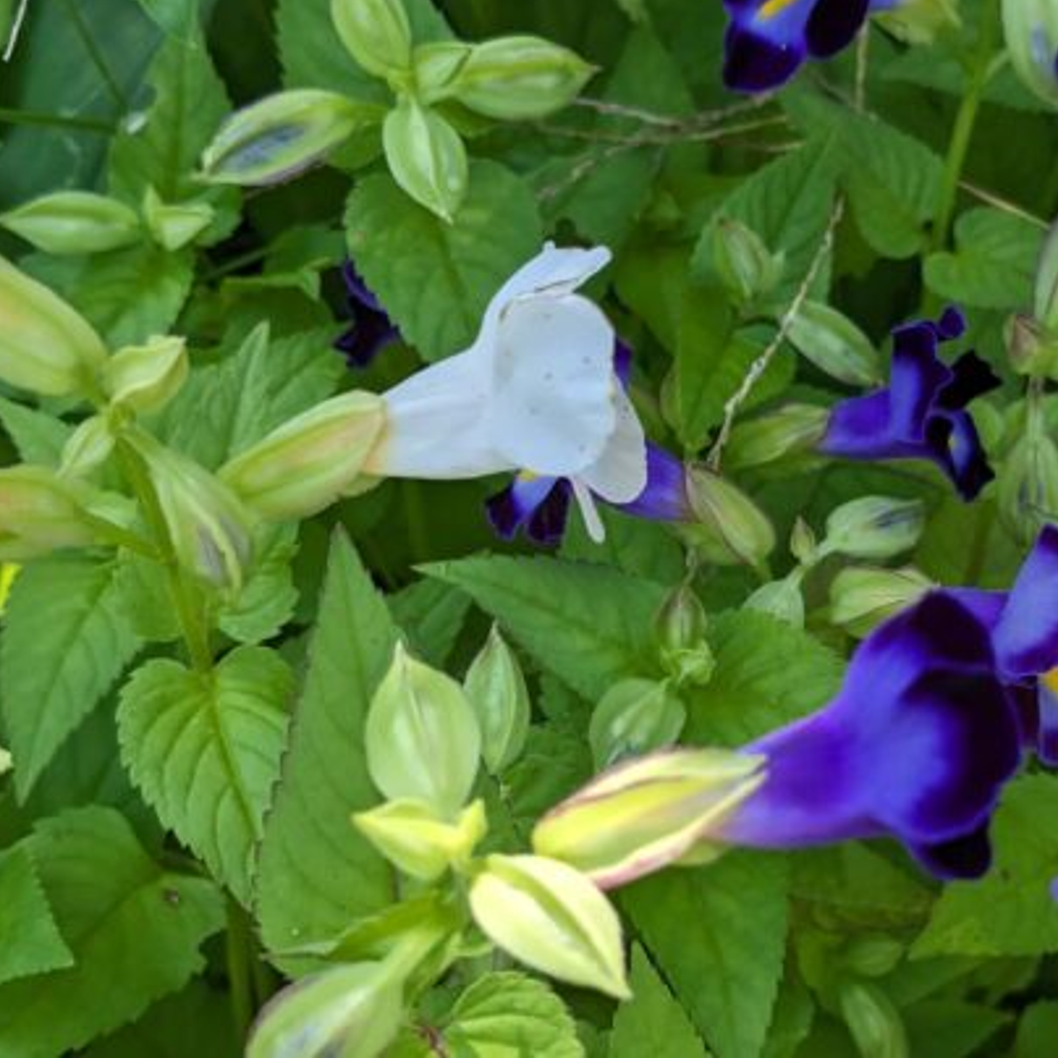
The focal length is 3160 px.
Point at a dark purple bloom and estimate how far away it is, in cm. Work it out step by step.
Location: (896, 747)
Endpoints: (768, 847), (993, 661)
Size in the image = sqrt((993 - 768)^2 + (847 - 661)^2) = 292 px
True size: about 2.4 cm
Depth = focal length * true size / size in the image = 3160 * 2.4 / 292 = 26.0 cm
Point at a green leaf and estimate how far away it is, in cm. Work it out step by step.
Location: (328, 773)
Endpoints: (307, 941), (344, 532)
Size in the image = sqrt((344 - 307)^2 + (941 - 532)^2) = 411 px
True size: about 3.3 cm
Depth = focal length * true size / size in the image = 3160 * 3.3 / 411 = 25.4 cm
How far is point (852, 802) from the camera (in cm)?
26.3
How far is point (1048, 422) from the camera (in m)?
0.319
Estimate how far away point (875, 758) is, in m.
0.261
